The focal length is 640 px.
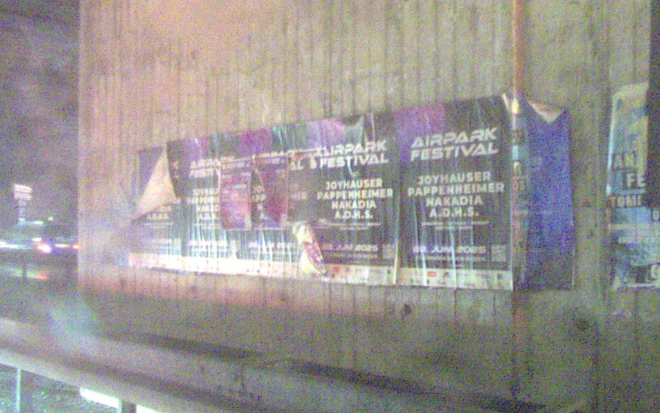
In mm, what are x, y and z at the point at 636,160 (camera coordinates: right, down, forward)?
(1170, -171, 2430)

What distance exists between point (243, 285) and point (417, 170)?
1.34m

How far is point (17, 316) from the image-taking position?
9.78 meters

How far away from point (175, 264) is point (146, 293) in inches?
15.2

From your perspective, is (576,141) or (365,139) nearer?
(576,141)

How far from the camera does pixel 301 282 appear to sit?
3.48 meters

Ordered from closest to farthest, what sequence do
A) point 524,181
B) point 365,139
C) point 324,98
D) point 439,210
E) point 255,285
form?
point 524,181
point 439,210
point 365,139
point 324,98
point 255,285

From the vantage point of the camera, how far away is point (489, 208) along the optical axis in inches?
110

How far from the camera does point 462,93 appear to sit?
2.91 meters

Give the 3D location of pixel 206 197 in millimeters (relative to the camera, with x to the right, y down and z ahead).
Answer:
(-774, -51, 4048)

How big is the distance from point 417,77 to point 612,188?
1.04 metres

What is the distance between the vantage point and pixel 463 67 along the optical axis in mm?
2905

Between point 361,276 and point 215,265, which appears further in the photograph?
point 215,265

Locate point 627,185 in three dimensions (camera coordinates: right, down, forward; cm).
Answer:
(115, -8, 246)

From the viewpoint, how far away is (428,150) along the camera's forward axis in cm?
302

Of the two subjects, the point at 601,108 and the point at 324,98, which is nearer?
the point at 601,108

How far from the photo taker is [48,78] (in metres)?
15.9

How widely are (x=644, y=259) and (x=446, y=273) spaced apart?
2.84 feet

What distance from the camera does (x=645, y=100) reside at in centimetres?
242

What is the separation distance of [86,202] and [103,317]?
5296 mm

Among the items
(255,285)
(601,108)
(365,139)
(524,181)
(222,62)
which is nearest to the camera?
(601,108)

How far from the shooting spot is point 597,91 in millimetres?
2567

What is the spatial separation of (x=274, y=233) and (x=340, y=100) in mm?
818
